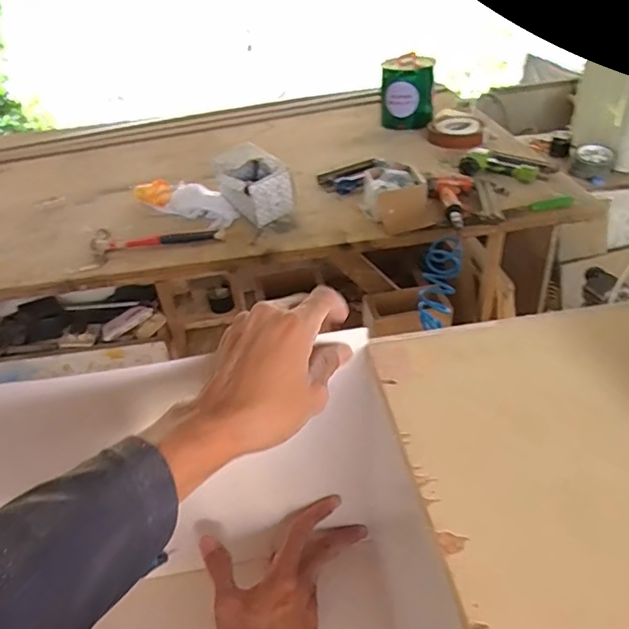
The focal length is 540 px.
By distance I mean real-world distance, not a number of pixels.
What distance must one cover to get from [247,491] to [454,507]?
26.8cm

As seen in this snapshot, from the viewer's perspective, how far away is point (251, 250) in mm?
1257

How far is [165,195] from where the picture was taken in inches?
57.36

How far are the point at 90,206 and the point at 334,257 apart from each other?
28.67 inches

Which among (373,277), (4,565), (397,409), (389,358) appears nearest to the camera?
(4,565)

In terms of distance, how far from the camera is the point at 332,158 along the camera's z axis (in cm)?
158.0

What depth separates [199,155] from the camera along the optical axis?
188.2cm

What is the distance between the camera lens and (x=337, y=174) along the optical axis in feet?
4.841

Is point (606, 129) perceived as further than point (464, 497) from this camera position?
Yes

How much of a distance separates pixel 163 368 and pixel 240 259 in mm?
892

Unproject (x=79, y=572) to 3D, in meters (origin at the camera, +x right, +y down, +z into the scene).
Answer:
(-0.119, 0.130, 0.272)

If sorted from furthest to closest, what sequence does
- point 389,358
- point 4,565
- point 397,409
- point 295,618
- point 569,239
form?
point 569,239 → point 295,618 → point 389,358 → point 397,409 → point 4,565

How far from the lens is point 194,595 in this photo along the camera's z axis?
1.822 feet

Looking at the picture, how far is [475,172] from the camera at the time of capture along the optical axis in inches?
56.57

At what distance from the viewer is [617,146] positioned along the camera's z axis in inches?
60.34

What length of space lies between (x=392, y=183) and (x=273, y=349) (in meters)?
0.988

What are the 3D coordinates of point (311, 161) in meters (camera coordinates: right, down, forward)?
(-0.009, -0.445, 1.571)

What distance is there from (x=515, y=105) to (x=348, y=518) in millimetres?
2247

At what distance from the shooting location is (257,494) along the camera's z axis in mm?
529

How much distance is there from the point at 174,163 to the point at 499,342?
1653 millimetres

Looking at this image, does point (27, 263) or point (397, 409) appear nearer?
point (397, 409)

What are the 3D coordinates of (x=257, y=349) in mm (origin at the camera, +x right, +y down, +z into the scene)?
(-38, 23, 357)

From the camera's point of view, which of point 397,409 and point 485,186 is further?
point 485,186
